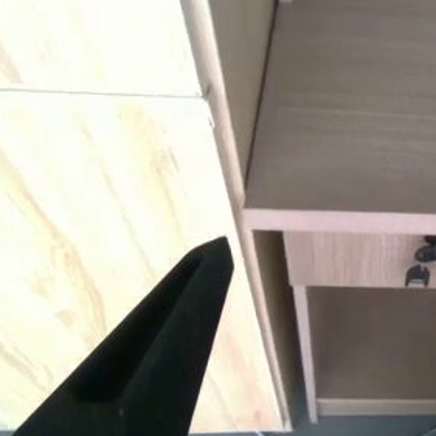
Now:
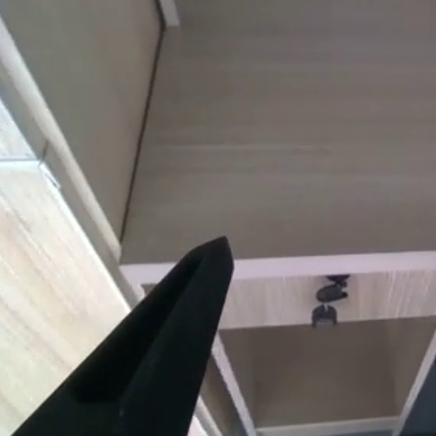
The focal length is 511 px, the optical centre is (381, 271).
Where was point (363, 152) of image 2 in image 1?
out of view
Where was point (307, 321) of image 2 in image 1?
[400, 283]
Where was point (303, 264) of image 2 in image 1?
[408, 221]
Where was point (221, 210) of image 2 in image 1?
[333, 167]
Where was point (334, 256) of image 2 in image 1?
out of view
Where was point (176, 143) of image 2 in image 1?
[291, 107]
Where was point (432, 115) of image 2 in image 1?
out of view
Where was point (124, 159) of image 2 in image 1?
[251, 115]
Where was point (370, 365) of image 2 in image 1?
[427, 349]
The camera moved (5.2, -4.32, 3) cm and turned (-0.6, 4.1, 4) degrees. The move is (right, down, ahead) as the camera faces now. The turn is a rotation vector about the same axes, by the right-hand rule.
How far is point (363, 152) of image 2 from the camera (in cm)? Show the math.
Match in image 1: out of view, so can't triangulate
Depth ≈ 48.9 cm
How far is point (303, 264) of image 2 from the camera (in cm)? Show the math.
Match in image 1: (408, 221)
Lens distortion: small
With the camera's turn undone = (408, 221) rotated by (0.6, -4.1, -4) degrees = (368, 215)
Shift in x = 368 - 303 = 65 px
Pixels from centre = 368 - 381 = -13 px
Depth = (focal length * move right - pixels from centre * move ahead) / shift = (511 * 5.2 - (-13) * 3) / 65 = (2657.2 - (-39)) / 65 = 2696.2 / 65 = 41.5 cm
